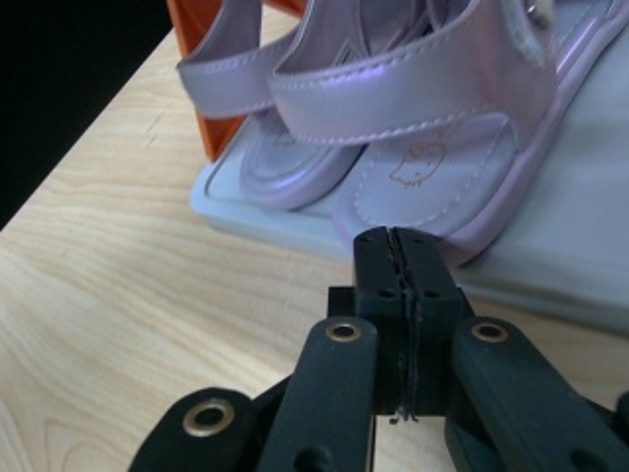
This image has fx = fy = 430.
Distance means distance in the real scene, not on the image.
Q: How far apart, point to point, are point (168, 56) and point (474, 325)? Round it.
A: 45cm
Q: How far apart, point to point, are point (476, 20) and point (333, 268)? Round it.
A: 9cm
Q: How far apart, point to point, are point (523, 46) and point (152, 288)? Round it.
A: 19cm
Q: Please report the distance between the lens and point (168, 56). Round it.
A: 44cm
